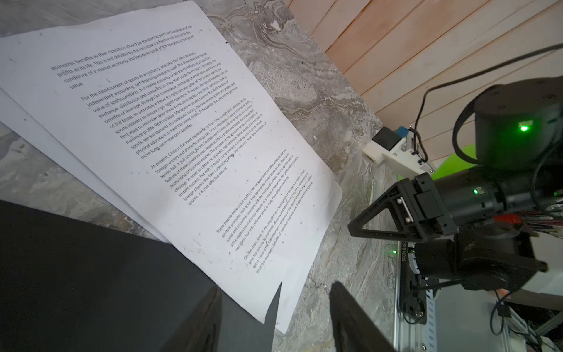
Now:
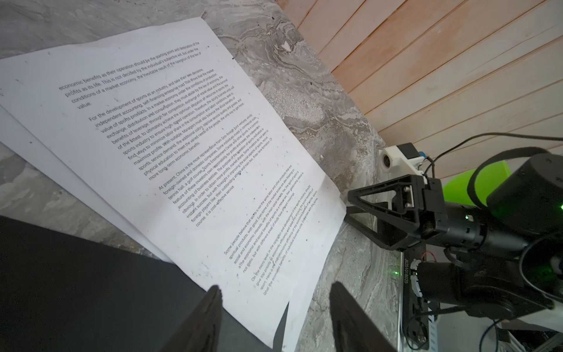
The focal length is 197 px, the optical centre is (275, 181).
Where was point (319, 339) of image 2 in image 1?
[314, 314]
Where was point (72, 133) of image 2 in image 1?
[62, 116]
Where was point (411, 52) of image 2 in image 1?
[408, 26]
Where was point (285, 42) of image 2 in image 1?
[274, 21]
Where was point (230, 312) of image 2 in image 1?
[223, 288]
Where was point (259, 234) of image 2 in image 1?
[253, 213]
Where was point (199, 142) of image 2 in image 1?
[191, 123]
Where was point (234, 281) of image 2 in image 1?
[226, 258]
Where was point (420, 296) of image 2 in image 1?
[417, 273]
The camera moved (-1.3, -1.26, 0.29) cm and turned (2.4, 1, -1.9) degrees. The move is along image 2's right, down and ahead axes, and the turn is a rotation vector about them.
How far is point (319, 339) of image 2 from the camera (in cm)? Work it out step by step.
In image 1: (314, 314)
Lens distortion: small, but non-square pixels can throw off triangulation
Depth ≈ 22.9 cm
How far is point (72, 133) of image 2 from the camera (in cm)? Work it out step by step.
In image 1: (62, 116)
Lens distortion: small
Without the rotation = (62, 116) rotated by (-2.4, -1, 1.9) degrees = (60, 117)
Parallax in y = 117 - 133 = -16 px
Pixels from centre = 117 - 181 = -64 px
Depth = (focal length · move down - pixels from centre · move ahead) / parallax = (197 · (-1.26) - (-64) · 0.29) / (-16) = (-248.22 - (-18.56)) / (-16) = -229.66 / (-16) = 14.4 cm
